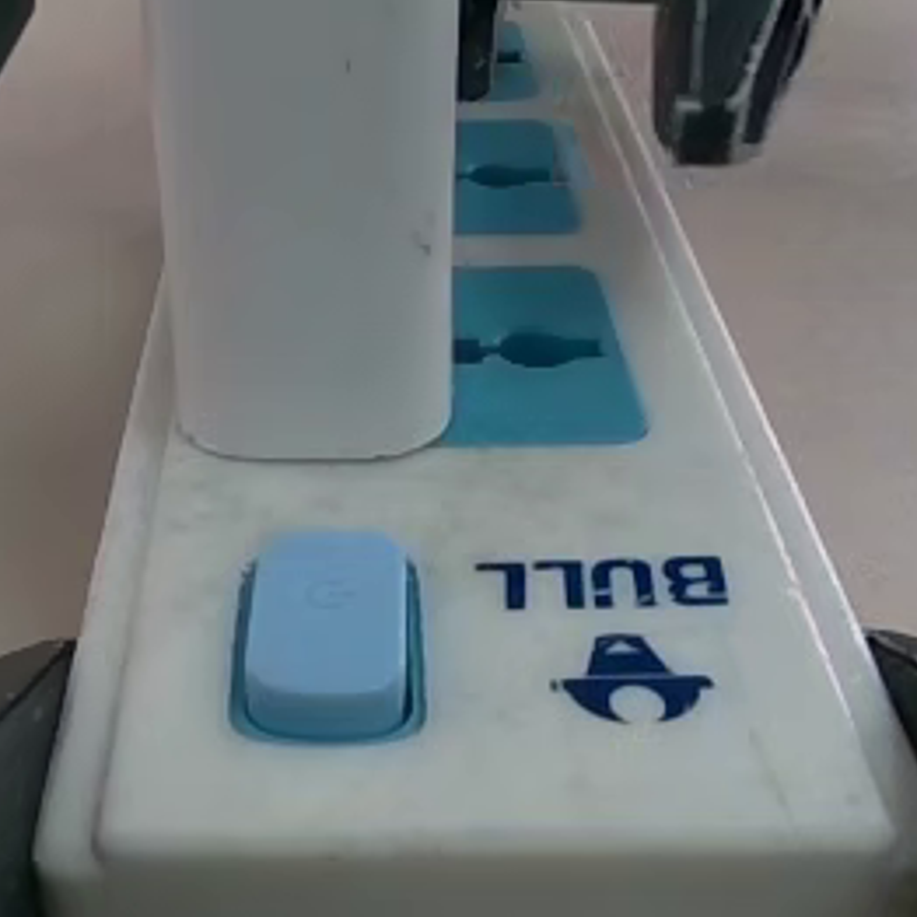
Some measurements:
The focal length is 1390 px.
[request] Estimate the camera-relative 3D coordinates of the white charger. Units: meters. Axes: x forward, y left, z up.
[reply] (0.097, 0.002, 0.034)
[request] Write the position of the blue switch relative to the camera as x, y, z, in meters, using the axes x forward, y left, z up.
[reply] (0.095, 0.001, -0.003)
